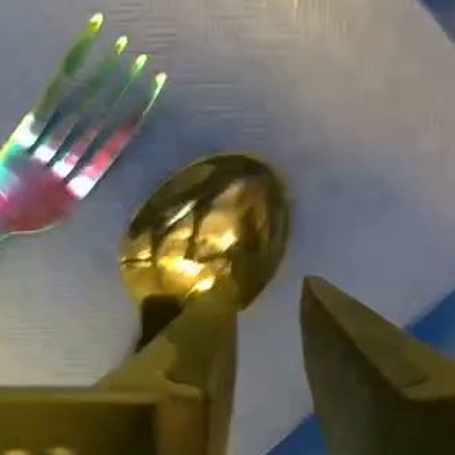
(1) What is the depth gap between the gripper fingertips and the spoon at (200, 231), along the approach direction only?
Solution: approx. 0.8 inches
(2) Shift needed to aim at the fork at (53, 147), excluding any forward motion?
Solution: left 2.4 inches, up 1.1 inches
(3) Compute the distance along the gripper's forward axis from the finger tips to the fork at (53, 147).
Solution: approx. 1.4 inches
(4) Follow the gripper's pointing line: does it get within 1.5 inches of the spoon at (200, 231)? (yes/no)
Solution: yes
